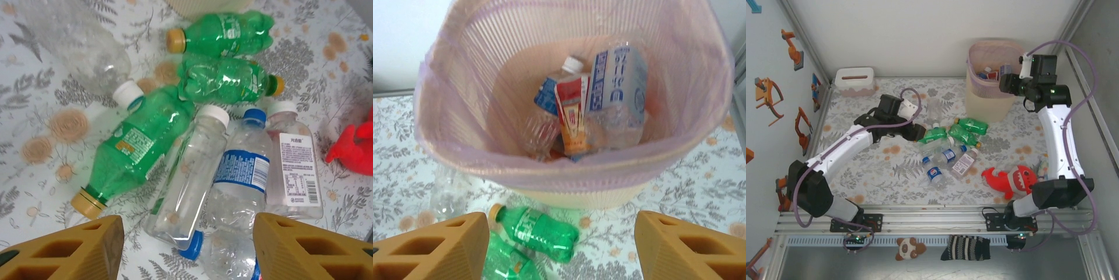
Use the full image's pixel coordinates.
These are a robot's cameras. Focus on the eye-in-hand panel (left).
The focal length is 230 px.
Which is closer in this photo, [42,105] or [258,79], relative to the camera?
[42,105]

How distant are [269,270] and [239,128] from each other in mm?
236

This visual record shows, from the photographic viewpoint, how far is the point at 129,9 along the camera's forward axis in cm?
33.3

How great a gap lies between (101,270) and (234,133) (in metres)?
0.251

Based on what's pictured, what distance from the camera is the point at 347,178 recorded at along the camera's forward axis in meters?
0.364

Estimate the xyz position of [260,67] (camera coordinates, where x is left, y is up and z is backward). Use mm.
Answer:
(-101, 97, -304)

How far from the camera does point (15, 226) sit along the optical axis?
22.5cm

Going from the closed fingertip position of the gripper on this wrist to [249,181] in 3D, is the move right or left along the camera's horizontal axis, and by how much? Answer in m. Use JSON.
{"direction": "right", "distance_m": 0.069}

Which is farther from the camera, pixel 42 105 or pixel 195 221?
pixel 42 105

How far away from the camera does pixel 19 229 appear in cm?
22.6

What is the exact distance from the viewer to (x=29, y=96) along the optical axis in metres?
0.262

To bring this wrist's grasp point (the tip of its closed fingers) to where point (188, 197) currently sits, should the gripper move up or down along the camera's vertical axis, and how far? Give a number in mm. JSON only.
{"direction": "down", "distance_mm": 20}

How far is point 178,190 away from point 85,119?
14.4 cm

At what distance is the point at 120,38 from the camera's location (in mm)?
316

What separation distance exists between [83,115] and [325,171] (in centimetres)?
35.9

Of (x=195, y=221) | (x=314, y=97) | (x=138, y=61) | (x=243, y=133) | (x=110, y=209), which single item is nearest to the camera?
(x=195, y=221)

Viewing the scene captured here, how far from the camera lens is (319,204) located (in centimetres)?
28.5

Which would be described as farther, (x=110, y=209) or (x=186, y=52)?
(x=186, y=52)

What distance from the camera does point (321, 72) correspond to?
41.6 centimetres

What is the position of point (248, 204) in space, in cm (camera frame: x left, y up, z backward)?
(-6.8, -6.8, -24.1)

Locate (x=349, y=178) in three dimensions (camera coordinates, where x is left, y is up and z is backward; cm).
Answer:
(-26.6, -6.2, -36.5)

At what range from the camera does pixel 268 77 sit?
323 millimetres

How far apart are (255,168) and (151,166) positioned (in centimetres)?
11.6

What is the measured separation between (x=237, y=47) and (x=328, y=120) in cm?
21.1

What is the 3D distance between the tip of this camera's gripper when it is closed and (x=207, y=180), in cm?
14.0

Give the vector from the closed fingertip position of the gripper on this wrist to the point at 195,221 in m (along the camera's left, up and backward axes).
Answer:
(-0.009, -0.041, -0.121)

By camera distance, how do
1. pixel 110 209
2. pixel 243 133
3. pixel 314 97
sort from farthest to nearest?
pixel 314 97 > pixel 243 133 > pixel 110 209
